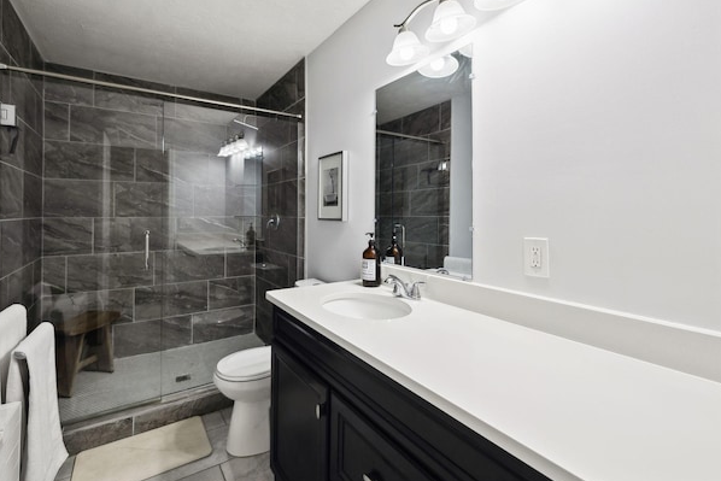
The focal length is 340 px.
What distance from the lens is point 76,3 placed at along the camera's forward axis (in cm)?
167

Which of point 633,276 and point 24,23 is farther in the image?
point 24,23

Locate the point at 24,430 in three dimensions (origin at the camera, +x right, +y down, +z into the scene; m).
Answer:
(-1.43, 0.81, 1.41)

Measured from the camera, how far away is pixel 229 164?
2.63 metres

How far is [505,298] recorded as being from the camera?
109cm

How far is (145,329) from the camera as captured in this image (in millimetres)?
2551

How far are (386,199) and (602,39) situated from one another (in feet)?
3.20

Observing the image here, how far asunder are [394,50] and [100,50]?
2070 mm

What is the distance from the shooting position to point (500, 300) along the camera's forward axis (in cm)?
111

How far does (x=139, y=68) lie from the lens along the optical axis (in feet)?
7.96

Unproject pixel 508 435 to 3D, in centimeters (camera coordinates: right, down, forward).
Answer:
(22, 29, 52)

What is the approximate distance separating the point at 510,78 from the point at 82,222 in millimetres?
2763

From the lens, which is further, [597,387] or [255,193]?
[255,193]

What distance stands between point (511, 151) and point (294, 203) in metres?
1.66

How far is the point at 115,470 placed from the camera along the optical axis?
164 centimetres

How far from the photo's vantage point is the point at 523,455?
0.50 metres

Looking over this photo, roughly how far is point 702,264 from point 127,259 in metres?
2.99

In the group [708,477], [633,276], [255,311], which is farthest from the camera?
[255,311]

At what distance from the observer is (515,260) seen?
1095 mm

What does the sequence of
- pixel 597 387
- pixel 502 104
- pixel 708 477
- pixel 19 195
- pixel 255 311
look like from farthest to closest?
pixel 255 311, pixel 19 195, pixel 502 104, pixel 597 387, pixel 708 477

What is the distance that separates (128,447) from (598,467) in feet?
7.29

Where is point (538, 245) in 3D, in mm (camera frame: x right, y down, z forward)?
(536, 14, 1032)

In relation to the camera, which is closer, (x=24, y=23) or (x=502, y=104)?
(x=502, y=104)
